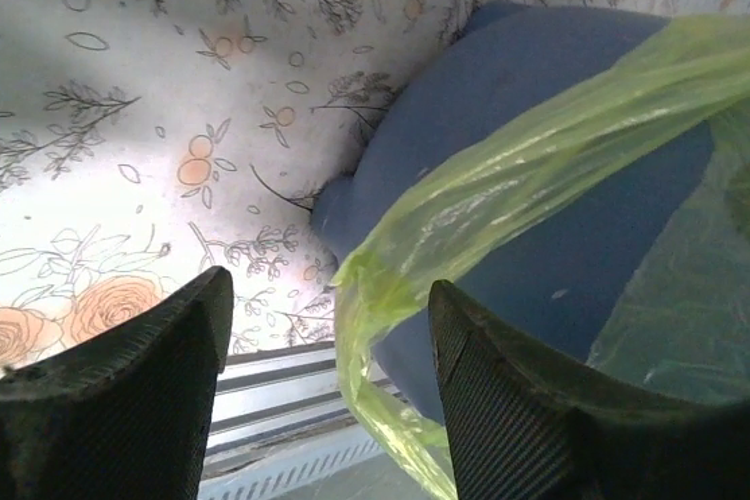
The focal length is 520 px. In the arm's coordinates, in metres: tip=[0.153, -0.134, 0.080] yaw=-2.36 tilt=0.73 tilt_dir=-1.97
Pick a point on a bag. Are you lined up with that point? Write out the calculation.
Bag: at (699, 72)
Where the gripper would land if it went straight down: (200, 170)
Error right in the image: about 0.102 m
Error up in the image: about 0.053 m
Image right, in the arm's axes = (cos(yaw), sin(yaw)) = (cos(-2.36), sin(-2.36)) = (-0.710, -0.704)
Image up, in the arm's axes = (-sin(yaw), cos(yaw)) = (0.704, -0.710)
Move = error right * image right + error up * image up = 0.102 * (-0.710, -0.704) + 0.053 * (0.704, -0.710) = (-0.035, -0.109) m
Target = tip + move = (0.153, -0.134) + (-0.035, -0.109) = (0.118, -0.243) m
Length of the move = sqrt((-0.035)^2 + (-0.109)^2) = 0.114 m
Lined up (within 0.02 m)? 0.114 >= 0.02, so no
